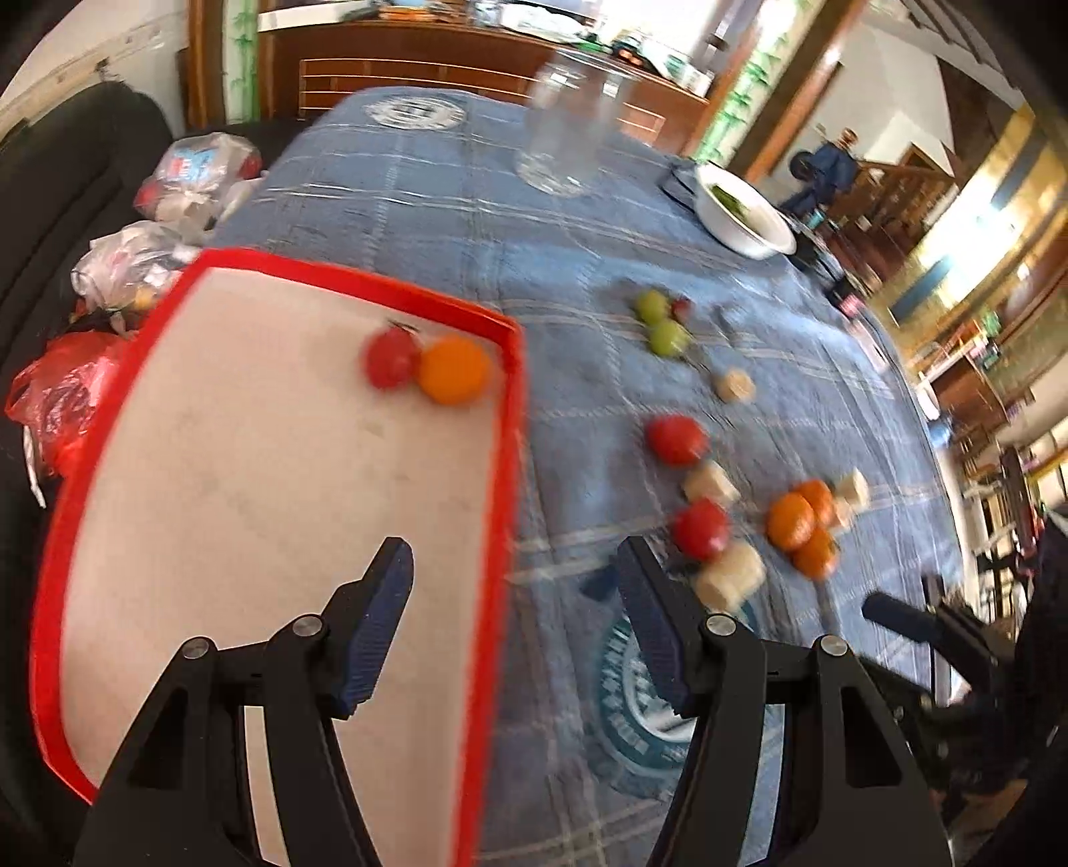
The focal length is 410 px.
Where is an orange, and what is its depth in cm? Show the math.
Location: (454, 368)
Edge pixels: (420, 362), (488, 379)
Size in the image = √((488 - 420)² + (379 - 362)²) = 70 px
Physical size ≈ 3.5 cm
Distance = focal length · physical size / size in the image = 410 · 3.5 / 70 = 20.5 cm
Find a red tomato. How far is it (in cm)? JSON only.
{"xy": [702, 525], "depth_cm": 19.8}
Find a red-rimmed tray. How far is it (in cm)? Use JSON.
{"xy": [242, 479], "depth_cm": 16.0}
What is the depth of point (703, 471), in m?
0.217
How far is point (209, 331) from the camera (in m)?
0.177
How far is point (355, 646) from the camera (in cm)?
6.9
